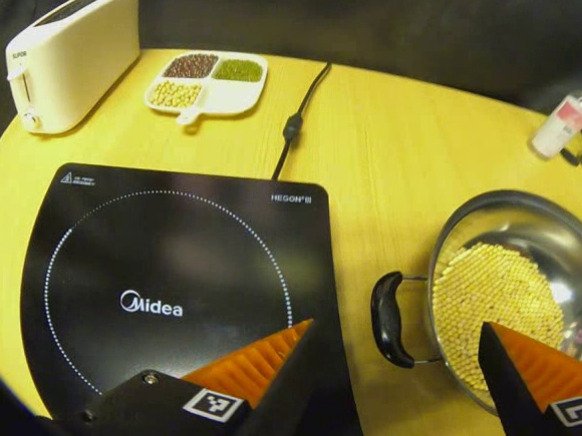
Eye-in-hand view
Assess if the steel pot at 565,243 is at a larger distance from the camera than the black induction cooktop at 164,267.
yes
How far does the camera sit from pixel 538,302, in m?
approximately 0.267 m
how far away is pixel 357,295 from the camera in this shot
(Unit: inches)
approximately 11.0 in
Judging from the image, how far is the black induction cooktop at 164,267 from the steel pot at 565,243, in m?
approximately 0.405 m
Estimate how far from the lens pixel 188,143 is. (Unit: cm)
approximately 35.3 cm
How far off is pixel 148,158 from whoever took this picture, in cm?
approximately 33.7 cm
